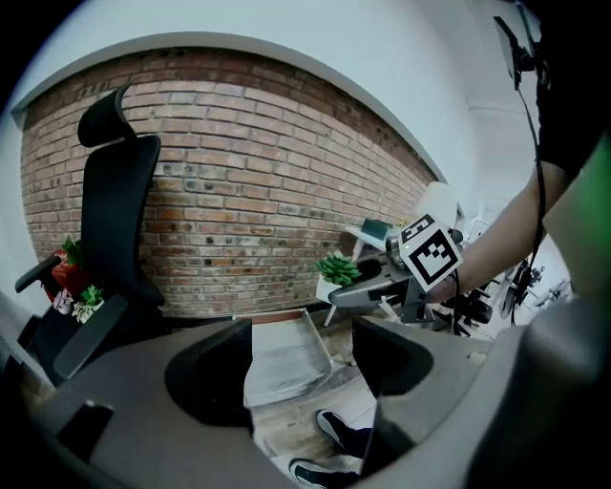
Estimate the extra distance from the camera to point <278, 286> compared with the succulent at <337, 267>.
roughly 67.0 centimetres

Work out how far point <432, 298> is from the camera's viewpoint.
roughly 18.0 centimetres

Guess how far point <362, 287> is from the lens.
roughly 19.2 centimetres

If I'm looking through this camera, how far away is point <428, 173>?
roughly 108.1 centimetres

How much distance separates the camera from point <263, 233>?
roughly 70.0 centimetres

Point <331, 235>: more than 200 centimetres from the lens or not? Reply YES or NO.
NO

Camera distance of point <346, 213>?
roughly 86.4 centimetres

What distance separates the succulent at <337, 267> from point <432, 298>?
roughly 16.6 centimetres

